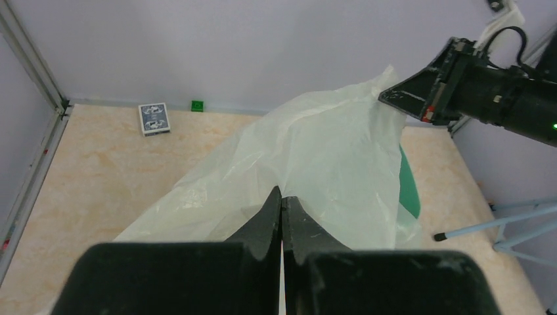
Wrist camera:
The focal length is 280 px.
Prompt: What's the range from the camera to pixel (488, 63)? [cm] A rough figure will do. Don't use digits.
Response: thirty-three centimetres

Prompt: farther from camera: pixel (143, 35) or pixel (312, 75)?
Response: pixel (312, 75)

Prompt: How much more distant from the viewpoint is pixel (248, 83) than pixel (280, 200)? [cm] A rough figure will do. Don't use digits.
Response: sixty-two centimetres

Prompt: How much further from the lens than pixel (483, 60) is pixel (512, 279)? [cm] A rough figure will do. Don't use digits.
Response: thirty-seven centimetres

